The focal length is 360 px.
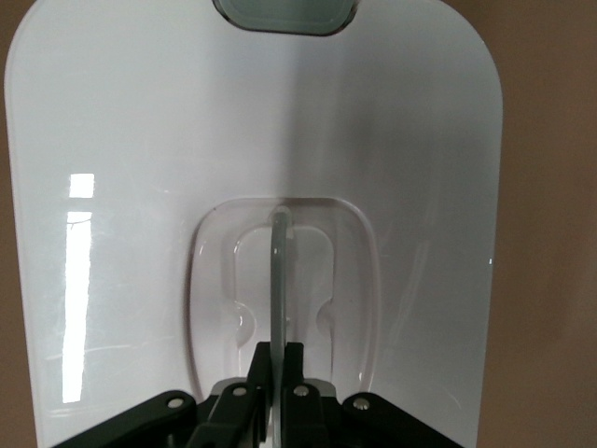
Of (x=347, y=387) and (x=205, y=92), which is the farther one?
(x=347, y=387)

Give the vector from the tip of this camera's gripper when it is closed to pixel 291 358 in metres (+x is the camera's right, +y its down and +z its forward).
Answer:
(0.006, -0.010, -0.020)

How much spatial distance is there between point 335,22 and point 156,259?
5.79 inches

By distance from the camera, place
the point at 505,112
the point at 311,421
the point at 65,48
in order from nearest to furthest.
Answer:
the point at 311,421
the point at 65,48
the point at 505,112

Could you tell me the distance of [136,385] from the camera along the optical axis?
0.195 meters

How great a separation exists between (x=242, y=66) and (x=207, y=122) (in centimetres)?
3.2

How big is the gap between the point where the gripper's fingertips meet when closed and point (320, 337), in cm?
4.2

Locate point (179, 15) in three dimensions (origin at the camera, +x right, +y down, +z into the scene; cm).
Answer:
(-5.7, -9.9, 16.6)

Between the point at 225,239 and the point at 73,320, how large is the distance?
89 mm

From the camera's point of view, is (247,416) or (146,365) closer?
(247,416)

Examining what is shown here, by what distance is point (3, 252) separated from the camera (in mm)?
177

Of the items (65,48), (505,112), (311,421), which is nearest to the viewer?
(311,421)

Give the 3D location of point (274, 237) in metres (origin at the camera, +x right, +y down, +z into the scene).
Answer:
(-0.013, 0.005, 0.178)

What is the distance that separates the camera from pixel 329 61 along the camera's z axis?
0.177 m

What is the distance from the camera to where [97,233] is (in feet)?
0.588

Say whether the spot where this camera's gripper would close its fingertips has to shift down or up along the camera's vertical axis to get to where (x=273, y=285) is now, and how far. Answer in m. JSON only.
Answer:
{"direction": "up", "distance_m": 0.036}

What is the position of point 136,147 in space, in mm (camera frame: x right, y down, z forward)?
(-80, -39, 174)

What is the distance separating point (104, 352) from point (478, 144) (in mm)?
228

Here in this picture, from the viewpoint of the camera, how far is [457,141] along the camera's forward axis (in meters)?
0.191

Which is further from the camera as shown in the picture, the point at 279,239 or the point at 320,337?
the point at 320,337

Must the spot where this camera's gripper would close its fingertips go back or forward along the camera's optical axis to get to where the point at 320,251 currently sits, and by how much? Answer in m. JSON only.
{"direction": "forward", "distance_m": 0.028}

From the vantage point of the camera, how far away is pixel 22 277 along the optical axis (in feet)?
0.587

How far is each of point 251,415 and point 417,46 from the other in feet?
0.591

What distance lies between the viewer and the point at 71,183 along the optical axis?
0.174 m

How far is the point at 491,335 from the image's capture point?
215mm

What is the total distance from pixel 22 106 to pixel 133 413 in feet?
0.489

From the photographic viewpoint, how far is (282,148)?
182mm
